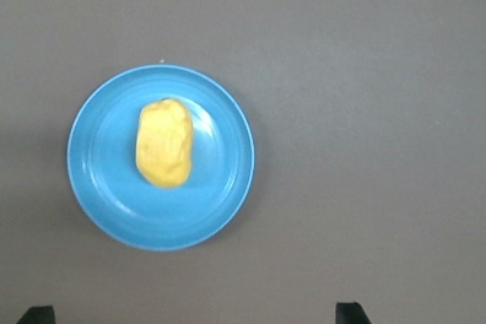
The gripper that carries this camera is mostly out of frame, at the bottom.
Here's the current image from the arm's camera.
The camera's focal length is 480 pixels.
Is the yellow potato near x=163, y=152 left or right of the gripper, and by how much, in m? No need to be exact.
left 0.05 metres
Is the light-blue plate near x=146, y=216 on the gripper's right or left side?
left
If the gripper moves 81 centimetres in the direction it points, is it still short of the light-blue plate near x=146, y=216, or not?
no
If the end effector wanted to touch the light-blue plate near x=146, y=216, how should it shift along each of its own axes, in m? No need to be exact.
left 0.07 metres; down 0.07 metres; forward 0.35 metres
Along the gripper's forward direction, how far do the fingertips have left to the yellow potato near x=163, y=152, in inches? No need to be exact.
~12 inches
